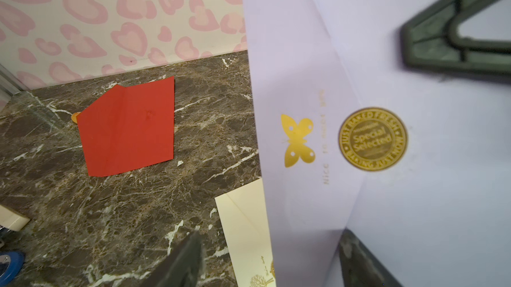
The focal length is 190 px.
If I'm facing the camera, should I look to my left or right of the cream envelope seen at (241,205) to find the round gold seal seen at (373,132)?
Left
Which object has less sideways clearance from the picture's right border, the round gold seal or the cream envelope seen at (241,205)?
The round gold seal
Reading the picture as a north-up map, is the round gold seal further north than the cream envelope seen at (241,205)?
Yes
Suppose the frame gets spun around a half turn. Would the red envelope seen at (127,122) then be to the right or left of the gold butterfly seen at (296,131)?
Right
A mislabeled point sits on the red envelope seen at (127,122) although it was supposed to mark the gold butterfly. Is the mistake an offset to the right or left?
Left
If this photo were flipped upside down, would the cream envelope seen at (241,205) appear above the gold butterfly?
Yes
